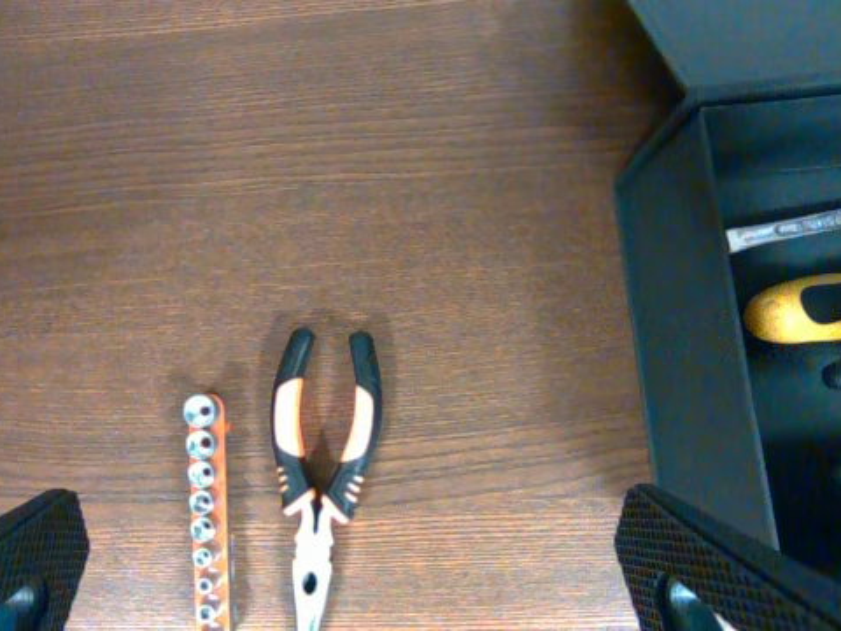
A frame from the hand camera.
1. How far ahead of the fingertips is the screwdriver @ (x=822, y=307), measured along the gripper's pointing direction? (Unit: centimeters)
15.5
2. am I lined up on the orange-handled pliers @ (x=325, y=505) to within 5 centimetres
Answer yes or no.
No
3. In this wrist-cam shot, is the screwdriver @ (x=822, y=307) on the left or the right side of the fingers?
right
4. Moving forward 5.7 centimetres along where it's aimed, does the hand stay short of the orange-handled pliers @ (x=325, y=505)? Answer yes or no.
Yes
